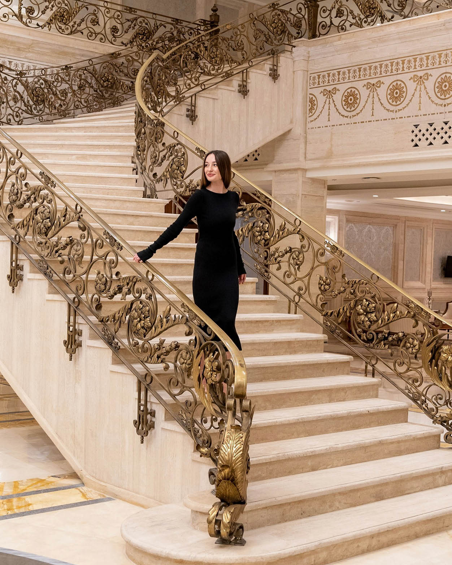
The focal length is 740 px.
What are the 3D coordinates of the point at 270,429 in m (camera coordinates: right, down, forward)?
(0.27, 0.87, 4.44)

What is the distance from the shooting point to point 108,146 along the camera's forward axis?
8.40 metres

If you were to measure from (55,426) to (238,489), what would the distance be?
6.34ft

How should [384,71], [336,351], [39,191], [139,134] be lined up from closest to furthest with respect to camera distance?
[39,191]
[139,134]
[384,71]
[336,351]

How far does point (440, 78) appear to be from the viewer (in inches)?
349

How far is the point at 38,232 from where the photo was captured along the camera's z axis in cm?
522

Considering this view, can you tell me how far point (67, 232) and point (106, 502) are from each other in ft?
7.57

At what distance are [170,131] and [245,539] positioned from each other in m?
5.91

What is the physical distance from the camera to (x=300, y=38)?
10234 millimetres

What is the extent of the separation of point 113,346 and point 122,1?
11.1 metres

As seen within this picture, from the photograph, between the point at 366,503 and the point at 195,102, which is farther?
the point at 195,102

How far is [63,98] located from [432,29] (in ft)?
17.6

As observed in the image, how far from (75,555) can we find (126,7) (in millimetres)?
11154

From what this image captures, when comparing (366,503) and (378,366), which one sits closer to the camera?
(366,503)

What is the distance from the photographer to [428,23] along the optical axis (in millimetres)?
8832

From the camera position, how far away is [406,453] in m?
4.90

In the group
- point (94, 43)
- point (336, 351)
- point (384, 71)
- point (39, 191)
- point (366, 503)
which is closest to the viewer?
point (366, 503)

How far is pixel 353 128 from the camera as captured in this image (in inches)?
380

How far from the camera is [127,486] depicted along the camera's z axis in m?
4.49

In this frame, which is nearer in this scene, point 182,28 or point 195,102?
point 195,102

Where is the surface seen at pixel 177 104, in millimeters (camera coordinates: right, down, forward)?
(-608, -2241, 9347)

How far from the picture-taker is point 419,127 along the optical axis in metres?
9.06

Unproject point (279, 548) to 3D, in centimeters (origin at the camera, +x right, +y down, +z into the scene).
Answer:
(25, 125, 350)
